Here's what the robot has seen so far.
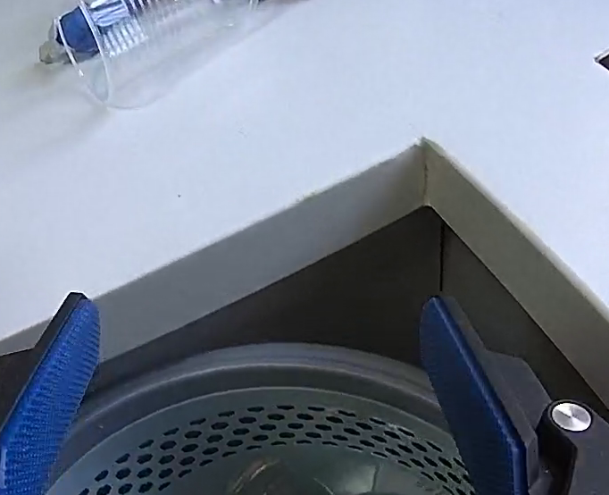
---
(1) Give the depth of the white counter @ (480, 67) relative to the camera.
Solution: 22.4 centimetres.
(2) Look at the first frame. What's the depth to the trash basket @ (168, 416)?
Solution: 24.6 centimetres.
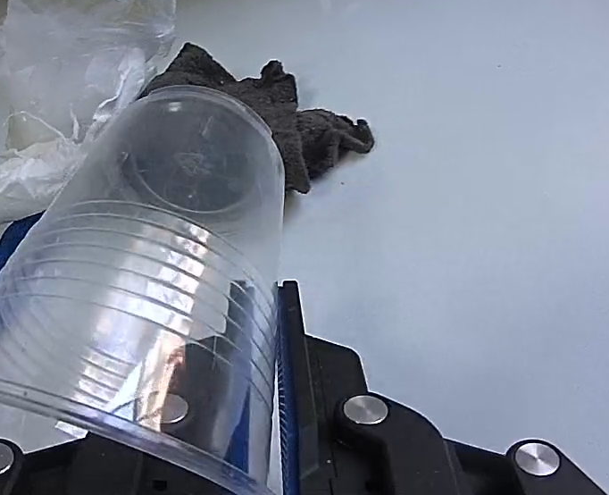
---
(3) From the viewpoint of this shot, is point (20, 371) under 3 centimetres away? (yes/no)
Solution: No.
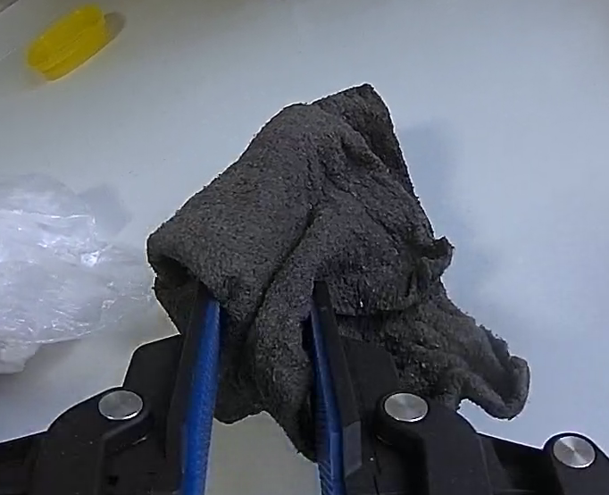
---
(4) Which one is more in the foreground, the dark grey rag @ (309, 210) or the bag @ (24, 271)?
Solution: The dark grey rag.
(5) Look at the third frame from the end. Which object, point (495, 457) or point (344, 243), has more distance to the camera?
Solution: Point (344, 243).
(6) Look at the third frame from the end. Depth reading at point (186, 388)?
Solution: 23.7 centimetres.
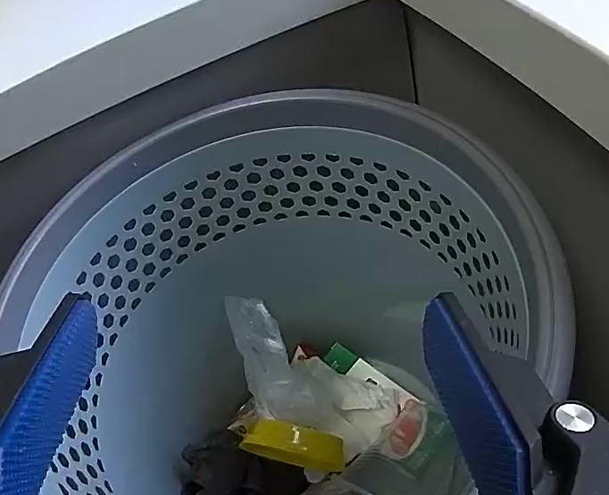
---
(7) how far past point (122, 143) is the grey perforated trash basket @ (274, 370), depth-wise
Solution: 9.2 centimetres.
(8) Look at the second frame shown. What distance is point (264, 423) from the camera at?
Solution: 9.1 centimetres.
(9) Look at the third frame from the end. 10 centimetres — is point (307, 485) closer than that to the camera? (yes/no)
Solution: Yes.
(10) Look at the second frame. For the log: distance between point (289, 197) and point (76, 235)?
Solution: 10.9 centimetres.
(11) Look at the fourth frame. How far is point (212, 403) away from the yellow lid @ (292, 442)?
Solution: 10.1 centimetres.
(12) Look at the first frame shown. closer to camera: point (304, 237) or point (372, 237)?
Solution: Point (304, 237).
